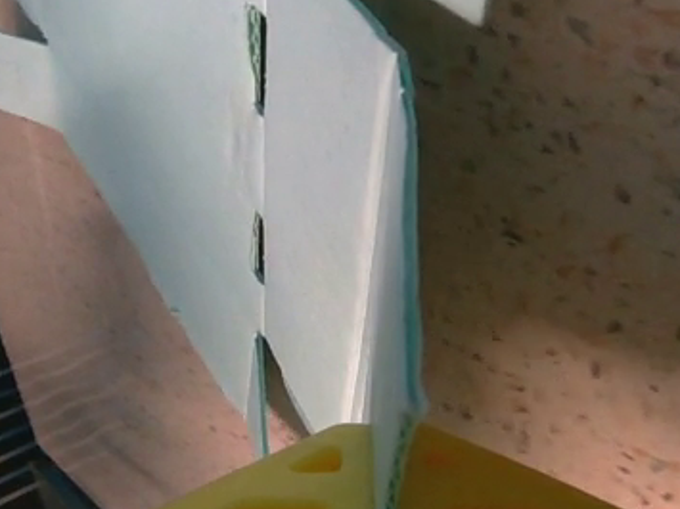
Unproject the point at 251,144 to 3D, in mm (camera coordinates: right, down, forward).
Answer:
(-18, -23, 153)

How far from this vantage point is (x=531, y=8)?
92 mm

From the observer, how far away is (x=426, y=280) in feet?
0.42

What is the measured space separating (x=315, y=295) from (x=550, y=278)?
0.179 feet

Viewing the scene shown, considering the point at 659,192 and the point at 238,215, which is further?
the point at 238,215

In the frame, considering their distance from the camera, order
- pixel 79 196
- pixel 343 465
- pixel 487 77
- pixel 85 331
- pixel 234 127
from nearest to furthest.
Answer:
1. pixel 343 465
2. pixel 487 77
3. pixel 234 127
4. pixel 79 196
5. pixel 85 331

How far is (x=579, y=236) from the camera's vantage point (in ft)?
0.32

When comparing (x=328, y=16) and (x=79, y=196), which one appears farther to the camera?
(x=79, y=196)

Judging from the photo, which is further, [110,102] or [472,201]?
[110,102]

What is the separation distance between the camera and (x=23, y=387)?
59.7 centimetres

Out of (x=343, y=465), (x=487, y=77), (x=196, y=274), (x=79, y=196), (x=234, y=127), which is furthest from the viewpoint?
(x=79, y=196)

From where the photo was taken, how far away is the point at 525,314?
11.3 centimetres

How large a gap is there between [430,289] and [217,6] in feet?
0.23

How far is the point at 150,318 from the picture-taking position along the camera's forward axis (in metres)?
0.27

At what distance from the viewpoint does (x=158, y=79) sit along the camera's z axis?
0.18 meters

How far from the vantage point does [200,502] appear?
74 millimetres

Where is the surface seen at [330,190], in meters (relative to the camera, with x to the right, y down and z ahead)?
(-0.002, -0.011, 0.130)

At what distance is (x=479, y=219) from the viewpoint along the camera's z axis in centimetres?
11.3

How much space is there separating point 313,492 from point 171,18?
0.407 ft

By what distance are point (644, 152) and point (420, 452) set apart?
0.142 ft

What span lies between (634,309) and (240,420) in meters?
0.15

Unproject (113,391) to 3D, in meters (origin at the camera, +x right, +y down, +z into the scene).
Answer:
(-0.102, 0.061, 0.349)

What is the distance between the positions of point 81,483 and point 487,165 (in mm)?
479
